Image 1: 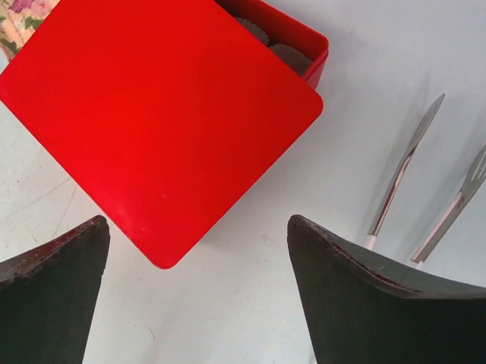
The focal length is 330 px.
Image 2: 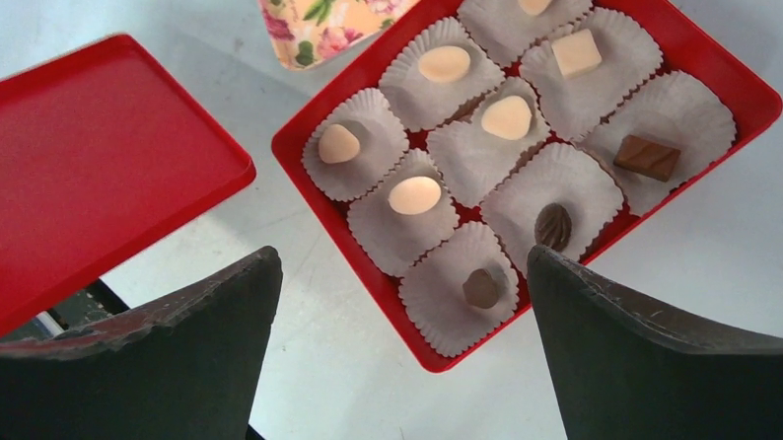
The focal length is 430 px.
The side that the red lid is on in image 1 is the left.
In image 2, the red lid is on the left.
